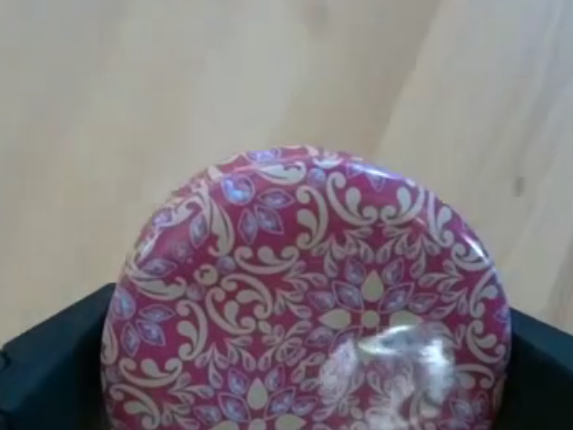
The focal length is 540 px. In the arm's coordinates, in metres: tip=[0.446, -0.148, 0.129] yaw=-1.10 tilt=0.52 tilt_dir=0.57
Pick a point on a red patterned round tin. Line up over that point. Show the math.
Red patterned round tin: at (306, 328)
Going straight down, the gripper lands at: (285, 308)
Offset right in the image ≈ 0.003 m
Offset up in the image ≈ -0.004 m
Image right, in the arm's axes = (cos(yaw), sin(yaw)) = (cos(-1.10), sin(-1.10)) = (0.454, -0.891)
Image up, in the arm's axes = (-sin(yaw), cos(yaw)) = (0.891, 0.454)
Move = offset right · image right + offset up · image up = 0.003 · (0.454, -0.891) + (-0.004) · (0.891, 0.454) = (-0.002, -0.004) m
New position = tip + move = (0.446, -0.148) + (-0.002, -0.004) = (0.444, -0.152) m
Length of the move = √((-0.002)² + (-0.004)²) = 0.004 m
Lined up before moving (within 0.02 m)? 0.004 < 0.02, so yes
